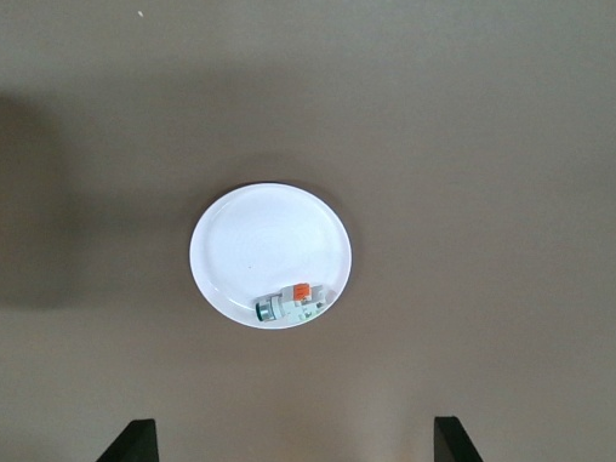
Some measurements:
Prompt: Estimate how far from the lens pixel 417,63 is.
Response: It's 47.7 cm away.

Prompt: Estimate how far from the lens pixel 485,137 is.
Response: It's 50.3 cm away.

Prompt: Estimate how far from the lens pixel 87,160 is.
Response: It's 51.6 cm away.

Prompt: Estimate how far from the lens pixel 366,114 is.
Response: It's 49.6 cm away.

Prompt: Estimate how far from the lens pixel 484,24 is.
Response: It's 46.3 cm away.

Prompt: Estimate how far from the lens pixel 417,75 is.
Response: It's 48.1 cm away.

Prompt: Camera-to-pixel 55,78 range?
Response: Its depth is about 48.5 cm.

